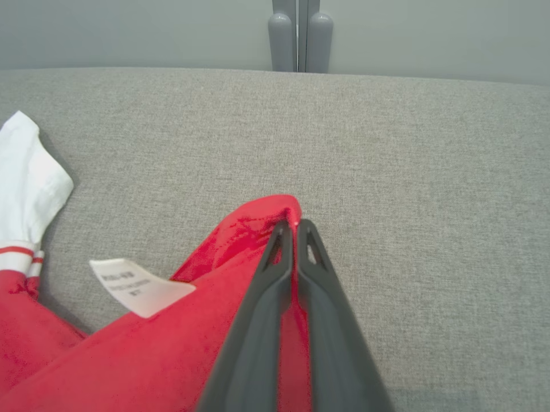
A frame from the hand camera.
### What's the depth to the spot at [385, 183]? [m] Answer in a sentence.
The camera sees the spot at [385, 183] at a depth of 0.191 m.

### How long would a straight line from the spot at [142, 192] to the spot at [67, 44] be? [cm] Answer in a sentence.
distance from the spot at [142, 192] to the spot at [67, 44] is roughly 54.0 cm

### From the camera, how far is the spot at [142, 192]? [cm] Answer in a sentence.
Looking through the camera, the spot at [142, 192] is about 19.8 cm away.

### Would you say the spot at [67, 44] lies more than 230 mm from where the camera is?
Yes

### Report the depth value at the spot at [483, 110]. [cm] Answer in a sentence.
Relative to the camera, the spot at [483, 110] sits at a depth of 21.6 cm.

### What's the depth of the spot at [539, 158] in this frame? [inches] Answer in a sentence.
The distance from the camera to the spot at [539, 158] is 7.7 in.

